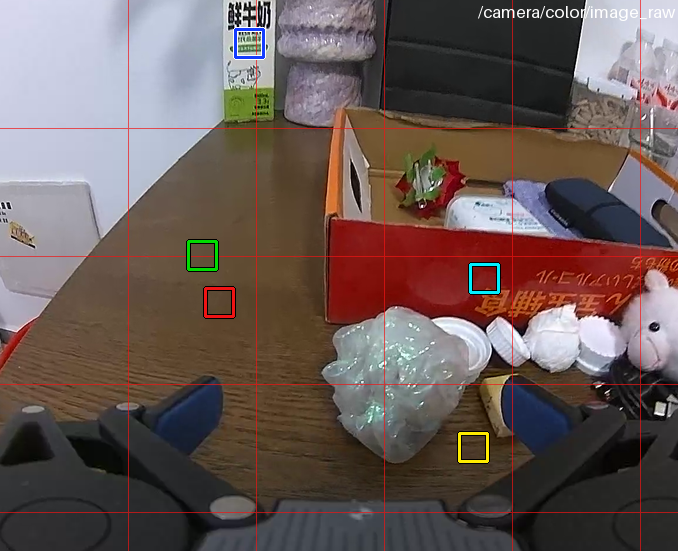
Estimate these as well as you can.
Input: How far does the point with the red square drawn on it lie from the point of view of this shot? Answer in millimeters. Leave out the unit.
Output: 277
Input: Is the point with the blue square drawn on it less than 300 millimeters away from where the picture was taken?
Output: no
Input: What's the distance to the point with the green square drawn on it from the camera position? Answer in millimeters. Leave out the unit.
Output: 320
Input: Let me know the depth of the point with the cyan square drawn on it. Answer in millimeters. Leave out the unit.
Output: 233
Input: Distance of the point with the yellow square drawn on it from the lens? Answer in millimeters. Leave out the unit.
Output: 194
